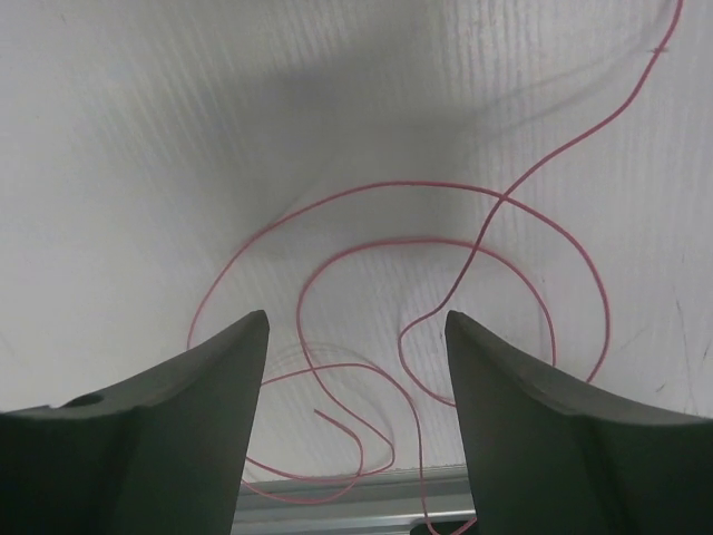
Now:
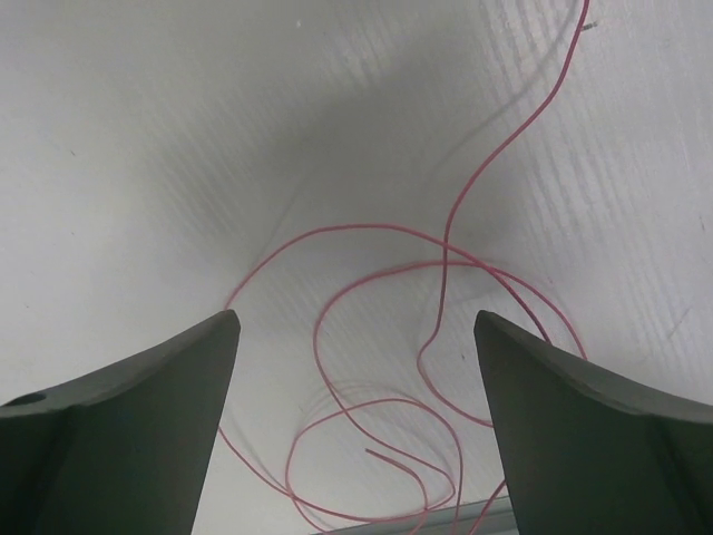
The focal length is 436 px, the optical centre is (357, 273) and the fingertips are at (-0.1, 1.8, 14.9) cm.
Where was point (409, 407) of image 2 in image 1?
[374, 375]
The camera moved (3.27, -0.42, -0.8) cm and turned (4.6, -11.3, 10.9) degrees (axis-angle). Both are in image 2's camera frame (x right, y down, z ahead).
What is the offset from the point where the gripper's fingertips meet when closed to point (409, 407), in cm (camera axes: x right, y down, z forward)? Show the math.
Same point in image 1: (374, 375)
Lens distortion: small
Corrected for the turn = (374, 375) rotated by (-4.6, 11.3, -10.9) degrees = (487, 403)
Parallax in x = 487 − 409 = 78 px
Pixels from centre = 487 − 357 = 130 px
Depth = (focal length × move right − pixels from centre × move ahead) ÷ parallax = (436 × 3.27 − 130 × (-0.8)) ÷ 78 = (1425.72 − (-104)) ÷ 78 = 1529.72 ÷ 78 = 19.6 cm
Right of the camera = (x − centre x) × depth ÷ focal length = (409 − 357) × 19.6 ÷ 436 = 2.3 cm
Down from the camera = (y − centre y) × depth ÷ focal length = (407 − 273) × 19.6 ÷ 436 = 6.0 cm
Offset = (right, down, depth) − fingertips = (2.3, 6.0, 19.6) − (-0.1, 1.8, 14.9) = (2.4, 4.2, 4.7) cm
Between the fingers? no
